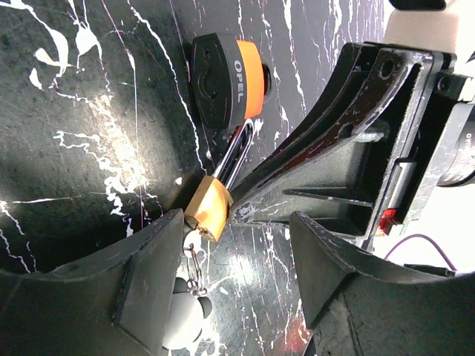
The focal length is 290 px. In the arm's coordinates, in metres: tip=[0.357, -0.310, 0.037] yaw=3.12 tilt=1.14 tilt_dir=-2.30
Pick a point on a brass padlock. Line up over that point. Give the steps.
Brass padlock: pixel (206, 213)
Where the gripper would land: (216, 214)
Error right in the picture ≈ -0.007 m
Error up in the picture ≈ 0.002 m
Picture right, in the arm's axes = (cos(yaw), sin(yaw)) = (cos(3.12), sin(3.12)) = (-1.000, 0.022)
Picture up, in the arm's axes = (-sin(yaw), cos(yaw)) = (-0.022, -1.000)
Move = error right × picture right + error up × picture up = -0.007 × (-1.000, 0.022) + 0.002 × (-0.022, -1.000) = (0.007, -0.002) m
Goal = tip + move = (0.357, -0.310) + (0.007, -0.002) = (0.364, -0.312) m
Distance to move = √(0.007² + (-0.002)²) = 0.007 m
Lined up already (within 0.02 m)? 0.007 < 0.02, so yes
